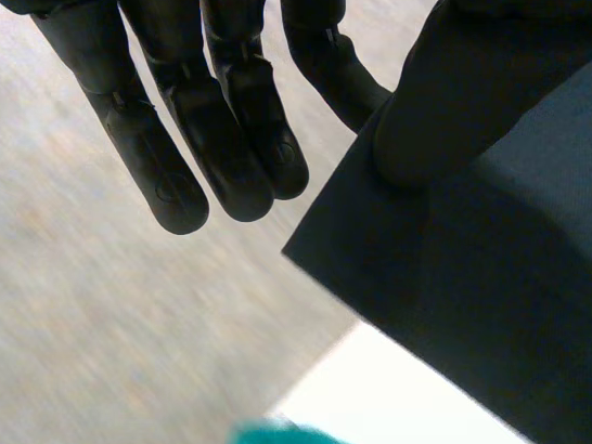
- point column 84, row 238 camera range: 53.3 centimetres
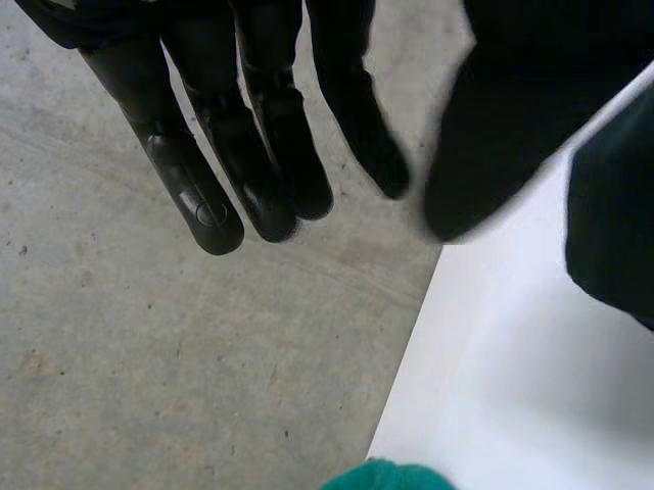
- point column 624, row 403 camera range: 16.3 centimetres
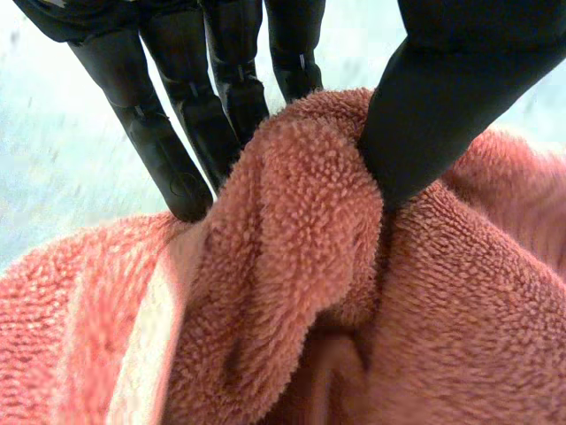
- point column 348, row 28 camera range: 62.8 centimetres
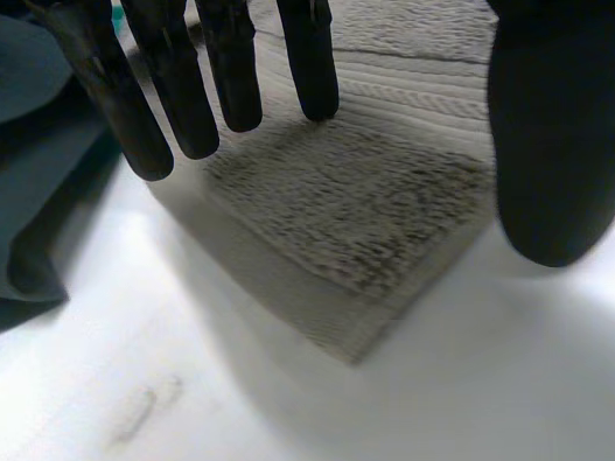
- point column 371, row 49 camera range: 19.0 centimetres
